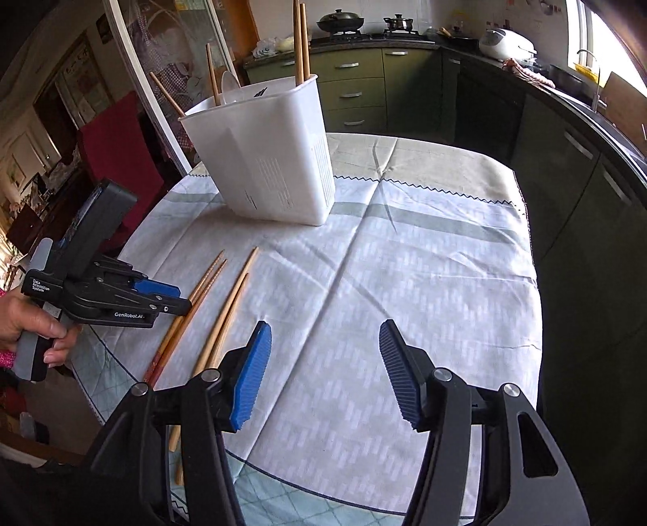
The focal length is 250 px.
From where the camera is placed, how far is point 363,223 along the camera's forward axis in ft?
0.892

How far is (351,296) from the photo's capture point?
22.5 cm

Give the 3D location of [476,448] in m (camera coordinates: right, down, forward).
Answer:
(0.120, 0.141, 0.125)

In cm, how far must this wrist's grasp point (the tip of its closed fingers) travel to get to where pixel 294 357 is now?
8.6

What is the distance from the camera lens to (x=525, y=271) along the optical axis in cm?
19.7

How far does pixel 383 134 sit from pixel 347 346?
1803 millimetres

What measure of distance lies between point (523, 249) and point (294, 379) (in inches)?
10.84

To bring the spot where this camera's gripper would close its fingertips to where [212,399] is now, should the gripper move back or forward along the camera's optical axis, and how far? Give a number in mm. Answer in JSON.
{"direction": "back", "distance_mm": 66}

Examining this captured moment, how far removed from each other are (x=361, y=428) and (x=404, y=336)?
84 millimetres

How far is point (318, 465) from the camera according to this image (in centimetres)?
14.6

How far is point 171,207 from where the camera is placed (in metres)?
0.383

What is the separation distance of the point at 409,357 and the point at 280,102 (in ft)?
0.608

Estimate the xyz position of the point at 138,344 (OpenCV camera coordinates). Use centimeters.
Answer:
(-22.4, 9.4, 23.5)

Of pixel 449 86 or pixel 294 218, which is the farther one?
pixel 449 86

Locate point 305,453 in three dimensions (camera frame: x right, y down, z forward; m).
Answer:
(-0.012, 0.144, 0.153)

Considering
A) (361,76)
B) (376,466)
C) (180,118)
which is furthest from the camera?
(361,76)

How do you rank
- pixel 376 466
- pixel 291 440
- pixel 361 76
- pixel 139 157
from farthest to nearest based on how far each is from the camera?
pixel 361 76 > pixel 139 157 > pixel 291 440 > pixel 376 466

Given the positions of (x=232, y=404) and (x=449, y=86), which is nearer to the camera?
(x=232, y=404)

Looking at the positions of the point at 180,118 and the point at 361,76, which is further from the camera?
the point at 361,76

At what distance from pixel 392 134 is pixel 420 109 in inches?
12.02

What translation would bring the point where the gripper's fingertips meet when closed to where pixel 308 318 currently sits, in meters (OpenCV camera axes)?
(-0.013, 0.010, 0.091)

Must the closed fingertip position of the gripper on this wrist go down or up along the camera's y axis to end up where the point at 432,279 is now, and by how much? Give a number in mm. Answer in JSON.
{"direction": "up", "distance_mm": 25}

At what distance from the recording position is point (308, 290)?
237mm

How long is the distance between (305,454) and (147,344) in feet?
0.707

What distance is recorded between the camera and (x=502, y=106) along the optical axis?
0.655m

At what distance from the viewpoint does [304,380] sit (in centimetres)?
18.9

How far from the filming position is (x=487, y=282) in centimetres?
20.3
